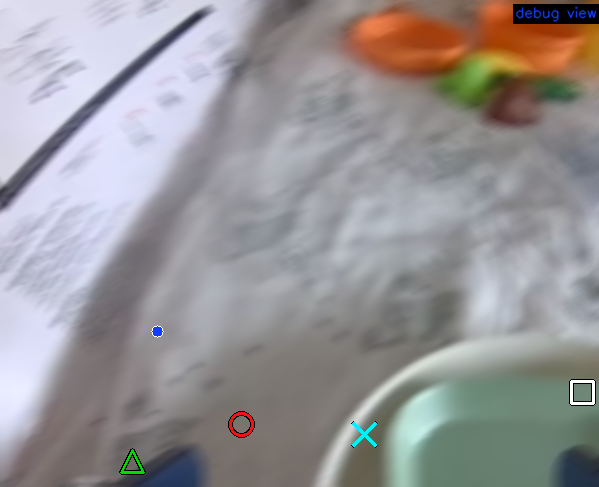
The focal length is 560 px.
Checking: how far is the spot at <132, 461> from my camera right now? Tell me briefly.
I'd estimate 0.215 m.
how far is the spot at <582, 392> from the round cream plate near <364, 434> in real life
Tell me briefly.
The distance is about 0.096 m.
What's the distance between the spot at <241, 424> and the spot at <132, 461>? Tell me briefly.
Best guess: 0.050 m.
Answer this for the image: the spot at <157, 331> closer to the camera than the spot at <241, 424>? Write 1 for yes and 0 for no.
0
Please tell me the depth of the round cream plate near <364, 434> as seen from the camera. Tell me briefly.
0.202 m.
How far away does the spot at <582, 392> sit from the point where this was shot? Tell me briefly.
Roughly 0.208 m.
